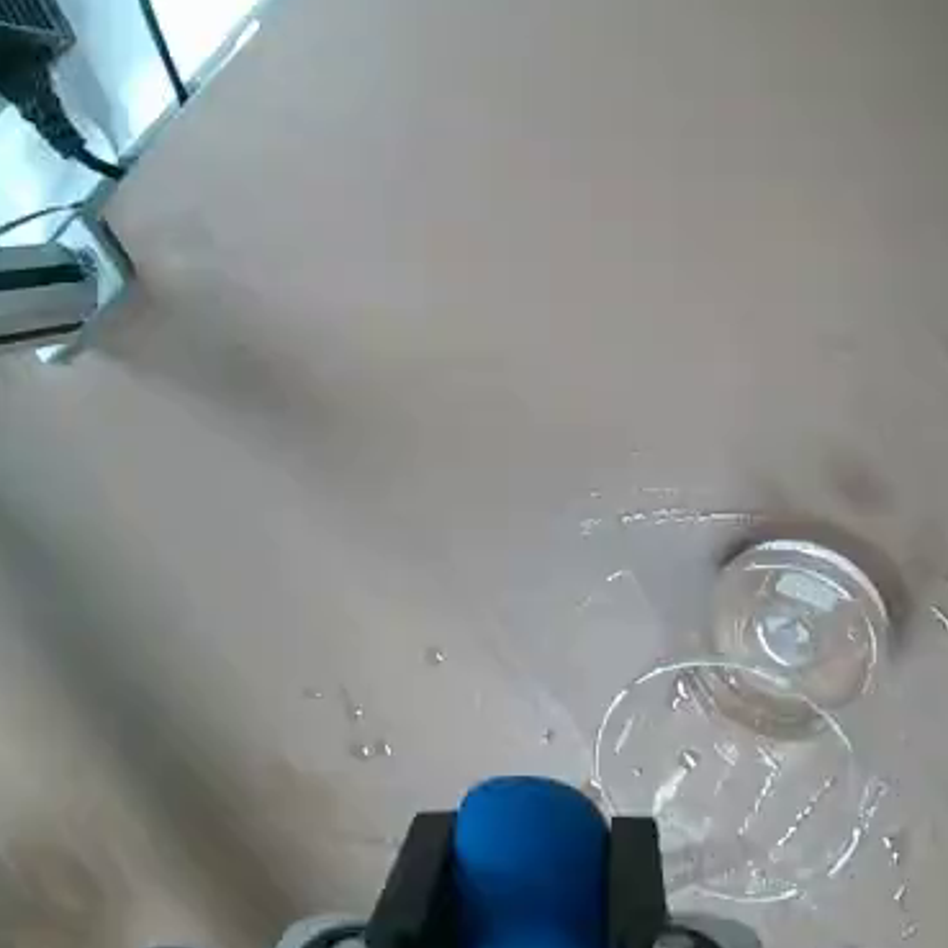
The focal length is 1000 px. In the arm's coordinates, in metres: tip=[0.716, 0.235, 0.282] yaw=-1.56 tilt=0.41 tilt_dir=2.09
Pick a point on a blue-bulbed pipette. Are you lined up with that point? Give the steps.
Blue-bulbed pipette: pixel (533, 933)
Going straight down, the gripper lands at: (820, 449)
Error right in the picture ~ 0.009 m, after correcting for the viewing angle (in raw pixels, the point is left of the landing spot)
Error up in the picture ~ 0.008 m, after correcting for the viewing angle (in raw pixels, the point is below the landing spot)
Picture right, in the arm's axes = (cos(yaw), sin(yaw)) = (cos(-1.56), sin(-1.56)) = (0.011, -1.000)
Picture up, in the arm's axes = (-sin(yaw), cos(yaw)) = (1.000, 0.011)
Move = error right * picture right + error up * picture up = 0.009 * (0.011, -1.000) + 0.008 * (1.000, 0.011) = (0.008, -0.009) m
New position = tip + move = (0.716, 0.235) + (0.008, -0.009) = (0.724, 0.226) m
Length of the move = sqrt(0.008**2 + (-0.009)**2) = 0.012 m
Lined up (within 0.02 m)? 0.012 < 0.02, so yes
